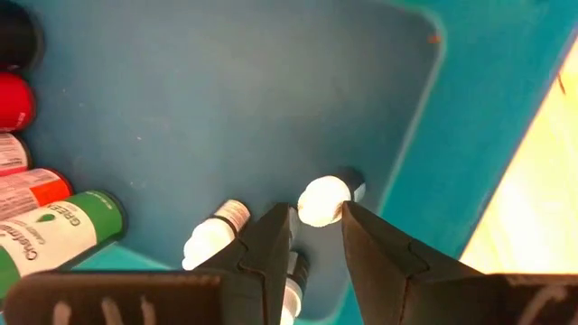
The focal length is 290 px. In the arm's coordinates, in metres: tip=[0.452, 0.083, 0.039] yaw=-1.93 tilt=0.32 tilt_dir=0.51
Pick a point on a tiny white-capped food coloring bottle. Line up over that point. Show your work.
Tiny white-capped food coloring bottle: pixel (322, 200)
Going straight down, the gripper lands at: (318, 216)
Error right in the image ≈ 0.002 m
Error up in the image ≈ 0.006 m
Image right, in the arm's axes = (cos(yaw), sin(yaw)) = (cos(-1.93), sin(-1.93)) = (-0.352, -0.936)
Image up, in the arm's axes = (-sin(yaw), cos(yaw)) = (0.936, -0.352)
Move = error right × image right + error up × image up = 0.002 × (-0.352, -0.936) + 0.006 × (0.936, -0.352) = (0.005, -0.004) m
New position = tip + move = (0.452, 0.083) + (0.005, -0.004) = (0.457, 0.079) m
Length of the move = √(0.005² + (-0.004)²) = 0.006 m
Lined up already (within 0.02 m)? 0.006 < 0.02, so yes
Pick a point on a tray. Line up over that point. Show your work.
Tray: pixel (270, 99)
Going straight down, the gripper lands at: (318, 216)
Error right in the image ≈ -0.029 m
Error up in the image ≈ 0.046 m
Image right, in the arm's axes = (cos(yaw), sin(yaw)) = (cos(-1.93), sin(-1.93)) = (-0.352, -0.936)
Image up, in the arm's axes = (-sin(yaw), cos(yaw)) = (0.936, -0.352)
Move = error right × image right + error up × image up = -0.029 × (-0.352, -0.936) + 0.046 × (0.936, -0.352) = (0.053, 0.011) m
New position = tip + move = (0.452, 0.083) + (0.053, 0.011) = (0.505, 0.094) m
Length of the move = √(0.053² + 0.011²) = 0.054 m
Lined up already (within 0.02 m)? 0.054 ≥ 0.02, so no
